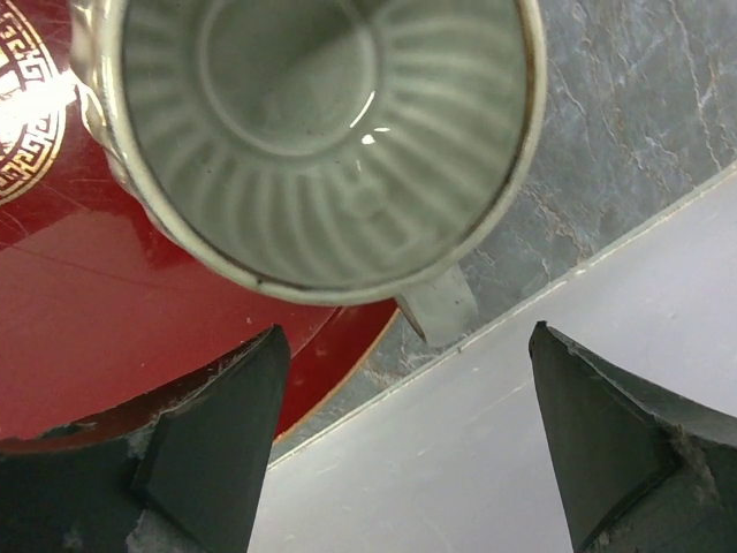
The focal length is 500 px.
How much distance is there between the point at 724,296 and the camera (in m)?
0.247

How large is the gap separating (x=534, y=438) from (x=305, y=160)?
171mm

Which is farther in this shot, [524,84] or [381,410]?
[381,410]

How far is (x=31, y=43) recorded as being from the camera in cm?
13.9

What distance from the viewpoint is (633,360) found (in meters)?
0.244

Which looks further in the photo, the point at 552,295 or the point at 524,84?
the point at 552,295

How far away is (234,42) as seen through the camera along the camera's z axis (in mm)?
149

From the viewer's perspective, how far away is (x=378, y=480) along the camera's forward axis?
259 millimetres

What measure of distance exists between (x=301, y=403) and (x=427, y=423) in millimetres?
102

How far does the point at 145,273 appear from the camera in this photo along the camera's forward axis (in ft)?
0.577

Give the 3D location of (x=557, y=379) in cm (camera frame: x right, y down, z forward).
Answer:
(4.6, 2.5, 11.6)

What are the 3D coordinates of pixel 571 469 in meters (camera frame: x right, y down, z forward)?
(0.045, 0.043, 0.106)

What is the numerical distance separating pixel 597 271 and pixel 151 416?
0.281 metres

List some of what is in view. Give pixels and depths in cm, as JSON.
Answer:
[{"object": "grey ribbed ceramic mug", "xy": [319, 138], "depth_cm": 17.0}]

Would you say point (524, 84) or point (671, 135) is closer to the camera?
point (524, 84)

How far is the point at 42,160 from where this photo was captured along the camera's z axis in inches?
5.98

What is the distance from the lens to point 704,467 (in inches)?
2.24

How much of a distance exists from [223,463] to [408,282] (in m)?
0.054
